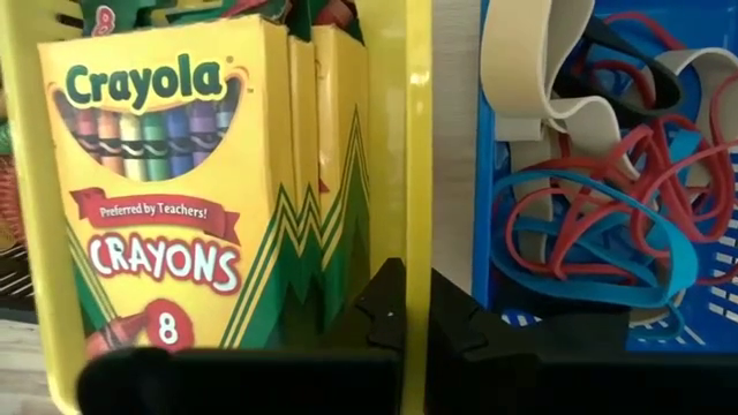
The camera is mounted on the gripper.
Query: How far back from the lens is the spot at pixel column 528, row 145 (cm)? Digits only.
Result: 14.1
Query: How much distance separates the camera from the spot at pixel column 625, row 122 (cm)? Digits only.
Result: 11.8
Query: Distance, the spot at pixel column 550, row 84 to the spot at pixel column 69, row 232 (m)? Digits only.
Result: 0.151
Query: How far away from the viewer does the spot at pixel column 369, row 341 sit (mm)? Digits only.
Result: 60
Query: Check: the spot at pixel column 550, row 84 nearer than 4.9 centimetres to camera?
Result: No
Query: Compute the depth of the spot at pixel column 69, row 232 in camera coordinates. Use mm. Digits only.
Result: 111
